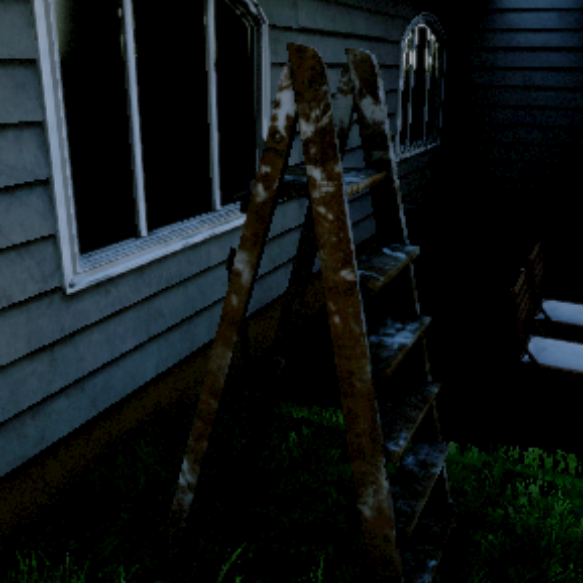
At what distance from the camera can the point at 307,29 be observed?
486 cm

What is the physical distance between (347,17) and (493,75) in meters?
4.08

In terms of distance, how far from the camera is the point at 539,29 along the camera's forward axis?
8.37 m

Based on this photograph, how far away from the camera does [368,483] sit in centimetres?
233

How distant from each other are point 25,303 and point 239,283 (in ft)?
3.69

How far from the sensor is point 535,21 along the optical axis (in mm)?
8356

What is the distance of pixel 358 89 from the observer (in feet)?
8.16

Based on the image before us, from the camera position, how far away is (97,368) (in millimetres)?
3395

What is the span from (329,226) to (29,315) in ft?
5.08

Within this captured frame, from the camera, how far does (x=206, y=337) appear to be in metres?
4.26

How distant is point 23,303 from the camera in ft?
9.50

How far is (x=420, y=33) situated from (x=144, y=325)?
5.70 meters

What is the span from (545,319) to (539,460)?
1.26 meters

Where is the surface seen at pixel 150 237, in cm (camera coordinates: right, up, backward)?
(-78, 31, -364)

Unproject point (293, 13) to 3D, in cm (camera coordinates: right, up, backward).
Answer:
(2, 204, -464)

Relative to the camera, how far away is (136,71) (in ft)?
11.0

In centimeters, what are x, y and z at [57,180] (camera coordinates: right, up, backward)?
(-105, 51, -294)

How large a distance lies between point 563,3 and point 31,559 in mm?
8568
